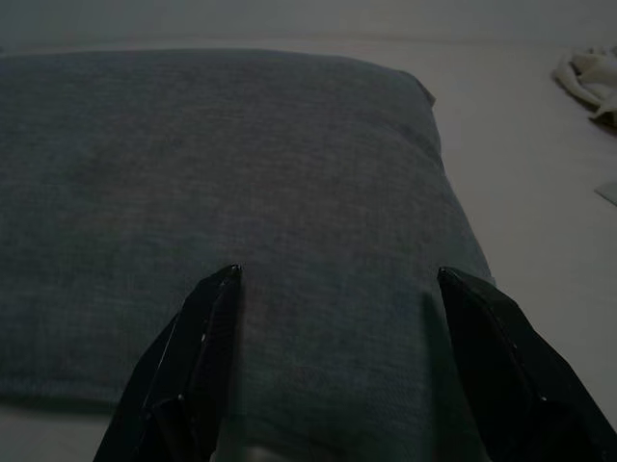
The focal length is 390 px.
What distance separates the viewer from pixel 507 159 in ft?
1.23

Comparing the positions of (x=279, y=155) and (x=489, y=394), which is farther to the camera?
(x=279, y=155)

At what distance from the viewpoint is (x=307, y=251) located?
0.13 metres

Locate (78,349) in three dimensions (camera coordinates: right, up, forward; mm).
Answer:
(-69, -37, 116)

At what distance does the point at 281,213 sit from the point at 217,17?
0.87 meters

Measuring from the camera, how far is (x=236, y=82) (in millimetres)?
205

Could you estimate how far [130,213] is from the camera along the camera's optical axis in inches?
5.37

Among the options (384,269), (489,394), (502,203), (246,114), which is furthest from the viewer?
(502,203)

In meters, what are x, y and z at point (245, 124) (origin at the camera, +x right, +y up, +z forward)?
(-0.029, 0.047, 0.177)

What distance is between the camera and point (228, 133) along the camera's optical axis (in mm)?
171

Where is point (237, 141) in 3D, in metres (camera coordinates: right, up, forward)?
(-0.030, 0.036, 0.166)

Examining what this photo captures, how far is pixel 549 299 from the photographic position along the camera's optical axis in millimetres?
232

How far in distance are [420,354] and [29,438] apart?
0.533 ft

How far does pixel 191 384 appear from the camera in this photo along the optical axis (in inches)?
2.79

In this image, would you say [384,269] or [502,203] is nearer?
[384,269]

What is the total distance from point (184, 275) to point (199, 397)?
0.183 feet

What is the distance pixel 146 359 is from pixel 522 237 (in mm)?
275

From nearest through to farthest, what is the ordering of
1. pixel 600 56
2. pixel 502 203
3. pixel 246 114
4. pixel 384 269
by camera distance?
pixel 384 269 < pixel 246 114 < pixel 502 203 < pixel 600 56

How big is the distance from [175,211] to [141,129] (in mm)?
56

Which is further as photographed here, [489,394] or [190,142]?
[190,142]

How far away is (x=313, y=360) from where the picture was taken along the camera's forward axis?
108 millimetres

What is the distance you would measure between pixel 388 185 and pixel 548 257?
17.2 cm

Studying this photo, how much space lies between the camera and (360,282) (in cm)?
12.3
